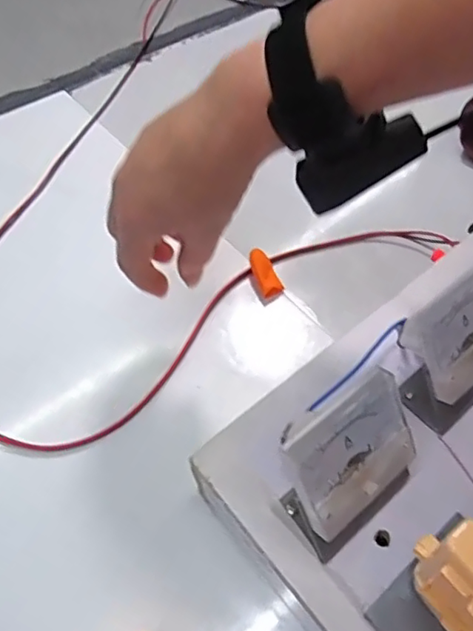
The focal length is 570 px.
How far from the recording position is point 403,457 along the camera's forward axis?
0.922ft

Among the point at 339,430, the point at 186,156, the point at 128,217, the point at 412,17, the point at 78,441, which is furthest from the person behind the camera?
the point at 78,441

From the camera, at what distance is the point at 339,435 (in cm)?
26.2

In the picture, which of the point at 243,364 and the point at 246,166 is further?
the point at 243,364

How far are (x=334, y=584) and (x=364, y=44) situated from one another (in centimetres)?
25.1

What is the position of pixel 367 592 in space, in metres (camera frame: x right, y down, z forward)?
(0.065, 0.135, 0.284)

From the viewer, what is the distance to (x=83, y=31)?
0.754m

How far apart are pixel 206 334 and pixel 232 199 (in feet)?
0.561

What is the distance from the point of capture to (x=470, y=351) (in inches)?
12.01

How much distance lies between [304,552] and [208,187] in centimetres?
19.3

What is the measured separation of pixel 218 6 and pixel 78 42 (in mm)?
192

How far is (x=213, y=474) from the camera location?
1.047 feet

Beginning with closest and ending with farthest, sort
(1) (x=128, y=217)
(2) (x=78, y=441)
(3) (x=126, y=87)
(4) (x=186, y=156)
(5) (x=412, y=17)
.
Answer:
(5) (x=412, y=17) → (4) (x=186, y=156) → (1) (x=128, y=217) → (2) (x=78, y=441) → (3) (x=126, y=87)

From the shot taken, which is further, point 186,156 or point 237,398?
point 237,398

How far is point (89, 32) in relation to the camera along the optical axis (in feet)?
2.470

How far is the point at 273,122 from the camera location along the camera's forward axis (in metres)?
0.257

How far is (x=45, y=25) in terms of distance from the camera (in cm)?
75.0

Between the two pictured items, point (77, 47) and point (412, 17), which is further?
point (77, 47)

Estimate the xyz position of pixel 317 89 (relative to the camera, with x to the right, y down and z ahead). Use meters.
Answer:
(0.036, -0.100, 0.243)

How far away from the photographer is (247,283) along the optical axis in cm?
48.2

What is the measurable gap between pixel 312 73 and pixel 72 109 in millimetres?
448

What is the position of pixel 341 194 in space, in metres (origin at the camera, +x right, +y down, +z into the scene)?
(0.058, -0.066, 0.304)

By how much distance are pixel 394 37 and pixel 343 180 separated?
87 mm
